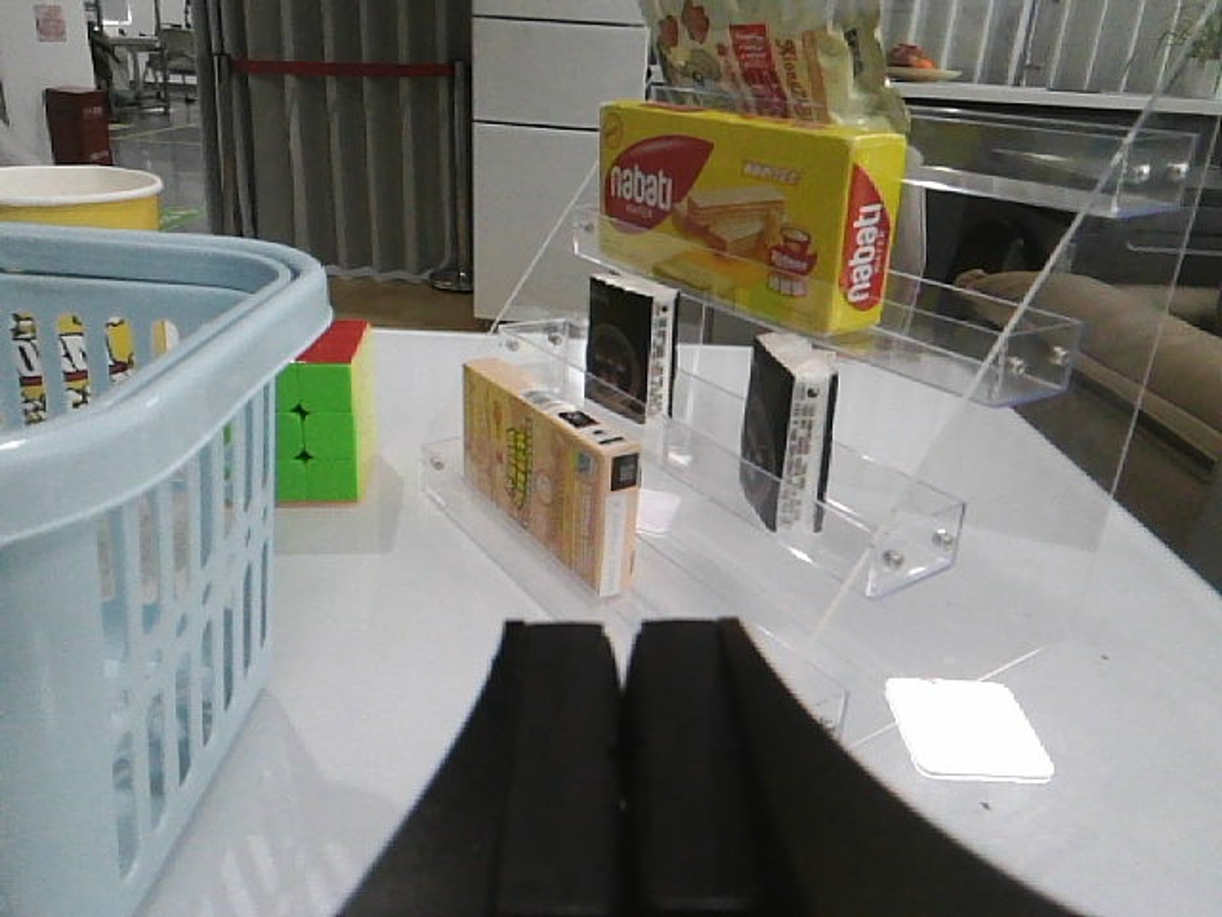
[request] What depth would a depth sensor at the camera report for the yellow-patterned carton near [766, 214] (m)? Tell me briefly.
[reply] Looking through the camera, the yellow-patterned carton near [766, 214] is about 0.457m away.
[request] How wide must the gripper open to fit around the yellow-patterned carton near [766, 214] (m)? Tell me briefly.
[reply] To fit around the yellow-patterned carton near [766, 214], the fingers should spread 0.091m.
